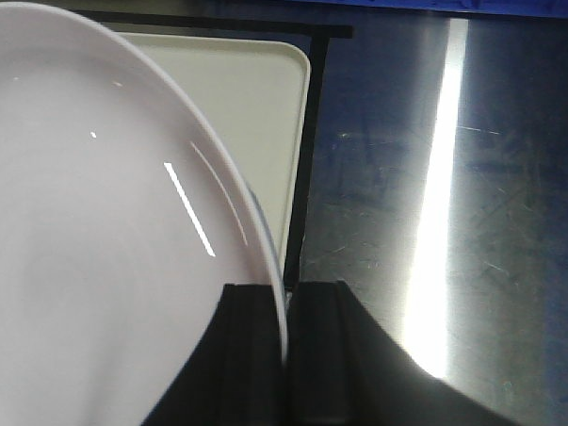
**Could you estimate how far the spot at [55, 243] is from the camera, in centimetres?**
I'd estimate 17 centimetres.

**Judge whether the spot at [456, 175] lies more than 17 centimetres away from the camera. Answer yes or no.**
yes

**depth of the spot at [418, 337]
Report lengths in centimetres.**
It's roughly 30 centimetres from the lens.

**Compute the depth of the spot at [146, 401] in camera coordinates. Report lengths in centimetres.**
That's 16 centimetres.

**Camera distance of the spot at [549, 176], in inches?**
Maybe 14 inches.

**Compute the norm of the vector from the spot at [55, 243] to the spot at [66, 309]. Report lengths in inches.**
Somewhere around 1 inch.

